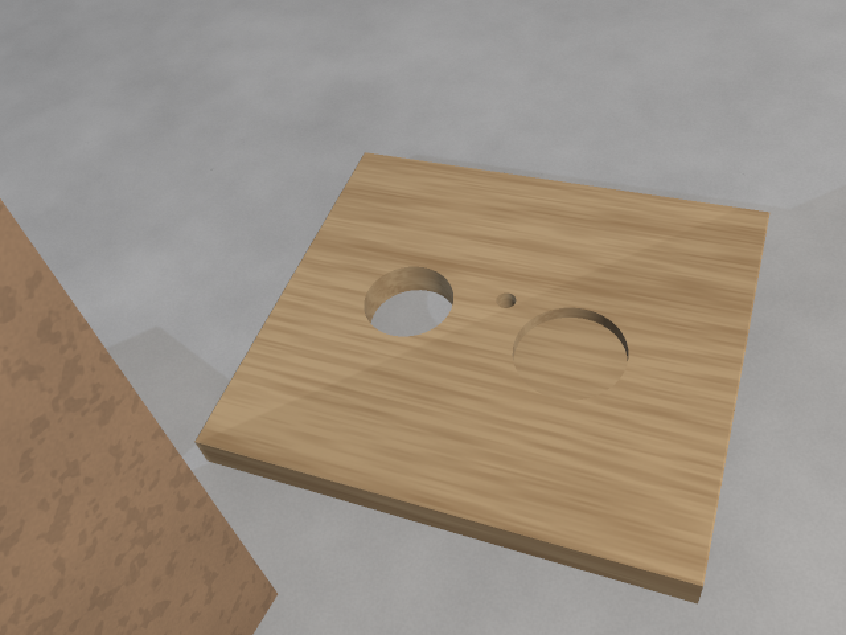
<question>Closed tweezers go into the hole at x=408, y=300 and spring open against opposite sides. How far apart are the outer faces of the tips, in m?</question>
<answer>0.030</answer>
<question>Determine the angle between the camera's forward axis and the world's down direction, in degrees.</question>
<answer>39</answer>
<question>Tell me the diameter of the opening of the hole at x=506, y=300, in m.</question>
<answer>0.006</answer>
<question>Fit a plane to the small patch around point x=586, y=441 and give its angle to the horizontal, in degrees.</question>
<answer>0</answer>
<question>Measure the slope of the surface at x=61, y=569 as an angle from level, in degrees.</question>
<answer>90</answer>
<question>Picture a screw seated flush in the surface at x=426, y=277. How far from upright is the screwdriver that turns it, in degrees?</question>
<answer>90</answer>
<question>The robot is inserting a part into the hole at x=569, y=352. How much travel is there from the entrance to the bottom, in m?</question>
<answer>0.005</answer>
